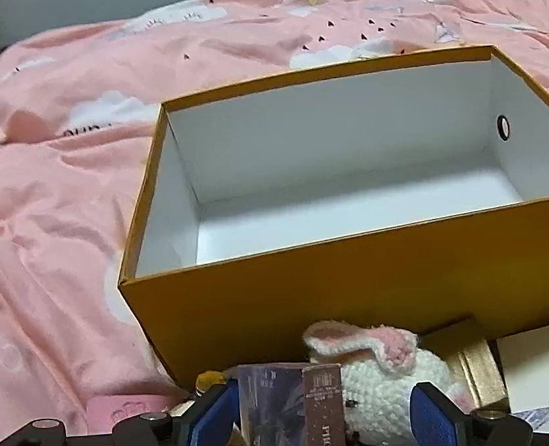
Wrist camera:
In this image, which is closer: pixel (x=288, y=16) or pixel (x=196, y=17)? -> pixel (x=288, y=16)
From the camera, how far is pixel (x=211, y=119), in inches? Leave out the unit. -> 16.3
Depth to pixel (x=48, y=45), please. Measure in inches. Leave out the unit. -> 42.7
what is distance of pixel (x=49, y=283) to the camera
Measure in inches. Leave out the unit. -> 12.4
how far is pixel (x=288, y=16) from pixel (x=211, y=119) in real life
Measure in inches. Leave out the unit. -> 24.0
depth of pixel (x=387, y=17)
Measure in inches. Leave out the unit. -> 34.2
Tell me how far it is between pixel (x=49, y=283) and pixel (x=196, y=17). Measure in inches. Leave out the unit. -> 38.4
